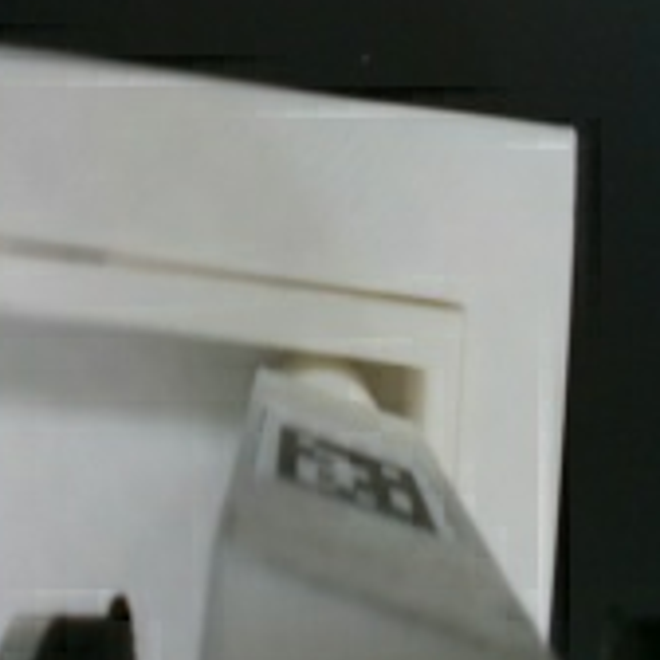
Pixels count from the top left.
> Which is closer to the camera if you compare the spot at x=379, y=630 and the spot at x=60, y=457?
spot at x=379, y=630
> In three-dimensional space, how far apart are the spot at x=379, y=630 and the spot at x=60, y=457? (Unit: cm) Just the number.
10.3
> What is the distance between the camera and the spot at x=516, y=485? (Unit: cm) Just the number.
12.5
> The spot at x=64, y=438 from the spot at x=5, y=363, distance? (Unit: cm) Just the number.
1.6
> Looking at this photo, what's the depth of the spot at x=658, y=398? (Unit: cm) Just the number.
15.3
> What's the camera depth reading for the spot at x=64, y=438? (Unit: cm) Just the number.
14.1
> the depth at the spot at x=210, y=516? (Unit: cm) Just the number.
14.5
